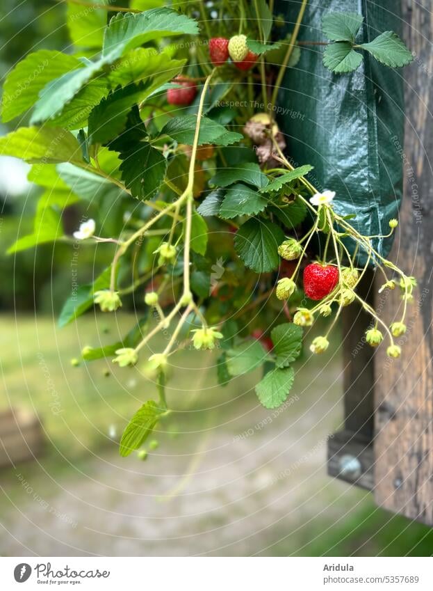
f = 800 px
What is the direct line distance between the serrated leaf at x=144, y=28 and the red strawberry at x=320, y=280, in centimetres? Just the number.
21.5
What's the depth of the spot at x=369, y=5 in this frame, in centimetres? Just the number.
63.5
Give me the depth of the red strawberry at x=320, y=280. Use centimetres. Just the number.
58.2
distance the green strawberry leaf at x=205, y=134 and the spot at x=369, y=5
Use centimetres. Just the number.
18.0
